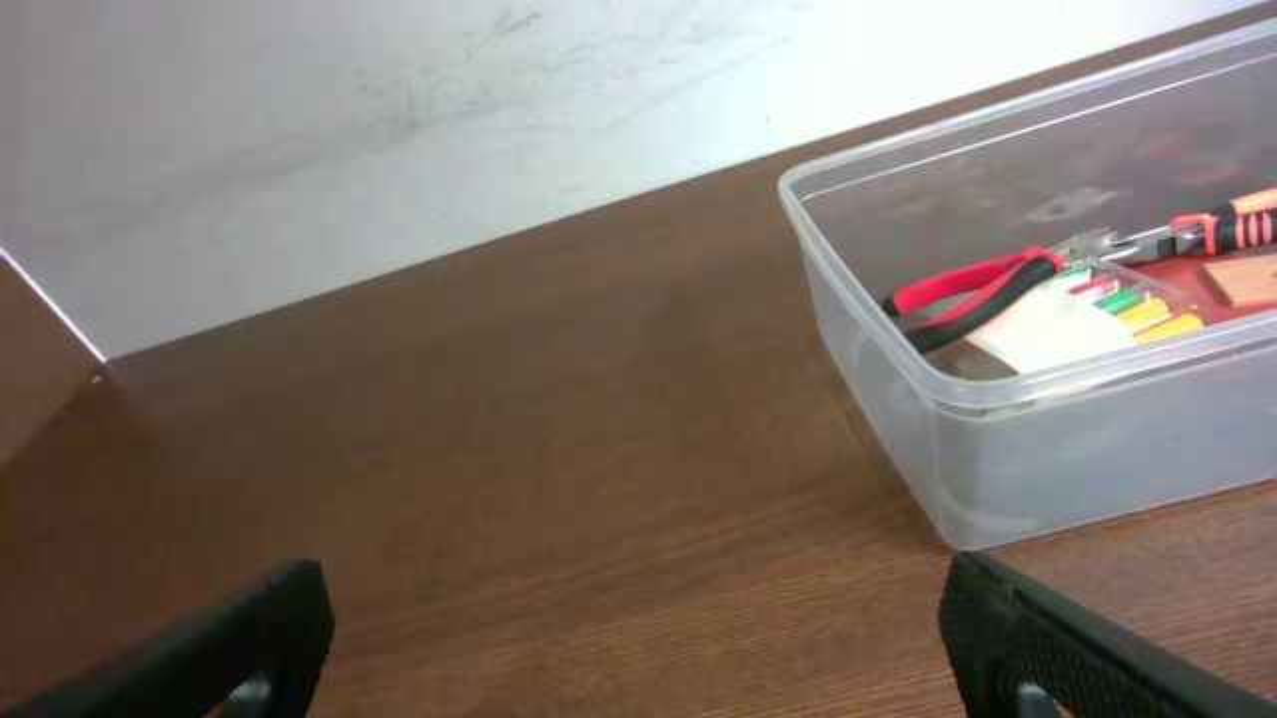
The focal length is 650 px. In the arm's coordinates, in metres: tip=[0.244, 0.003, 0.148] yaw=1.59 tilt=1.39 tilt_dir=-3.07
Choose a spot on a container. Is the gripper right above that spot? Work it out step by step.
Container: pixel (1040, 451)
Going straight down, the gripper lands: below the image
Offset right in the image ≈ 0.110 m
Offset up in the image ≈ 0.097 m
Image right, in the arm's axes = (cos(yaw), sin(yaw)) = (cos(1.59), sin(1.59)) = (-0.019, 1.000)
Image up, in the arm's axes = (-sin(yaw), cos(yaw)) = (-1.000, -0.019)
Move = offset right × image right + offset up × image up = 0.110 × (-0.019, 1.000) + 0.097 × (-1.000, -0.019) = (-0.099, 0.108) m
Goal = tip + move = (0.244, 0.003) + (-0.099, 0.108) = (0.145, 0.111) m
Length of the move = √((-0.099)² + 0.108²) = 0.147 m
Lined up (within 0.02 m)? 0.147 ≥ 0.02, so no
